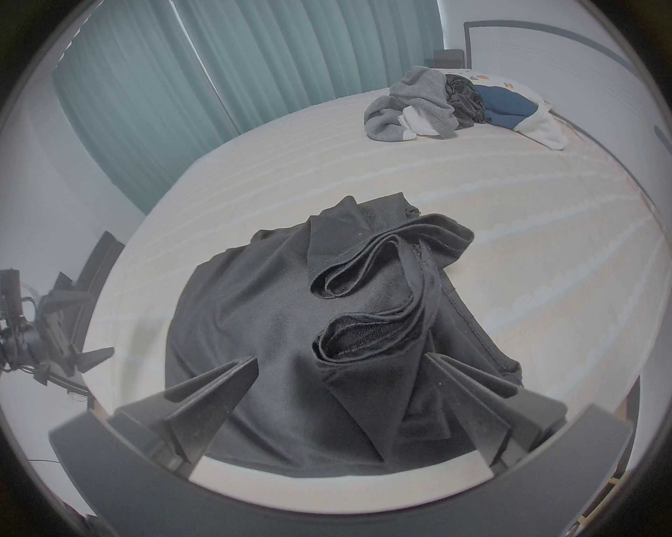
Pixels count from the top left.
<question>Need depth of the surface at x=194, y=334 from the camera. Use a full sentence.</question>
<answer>The surface at x=194, y=334 appears at a camera distance of 14.6 cm.</answer>
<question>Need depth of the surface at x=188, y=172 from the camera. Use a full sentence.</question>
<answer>The surface at x=188, y=172 appears at a camera distance of 84.2 cm.</answer>
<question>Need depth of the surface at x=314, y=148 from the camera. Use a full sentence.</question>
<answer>The surface at x=314, y=148 appears at a camera distance of 35.9 cm.</answer>
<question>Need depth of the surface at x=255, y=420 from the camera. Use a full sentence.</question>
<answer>The surface at x=255, y=420 appears at a camera distance of 9.7 cm.</answer>
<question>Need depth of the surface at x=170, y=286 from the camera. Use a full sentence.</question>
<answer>The surface at x=170, y=286 appears at a camera distance of 23.4 cm.</answer>
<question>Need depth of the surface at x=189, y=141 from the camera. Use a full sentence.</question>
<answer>The surface at x=189, y=141 appears at a camera distance of 106.1 cm.</answer>
